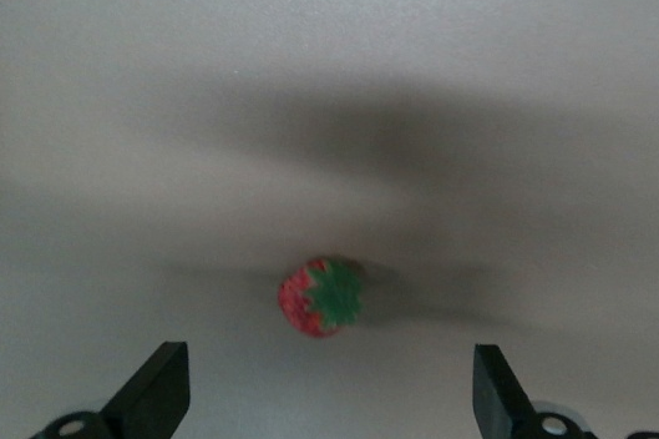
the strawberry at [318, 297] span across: 3.4 centimeters
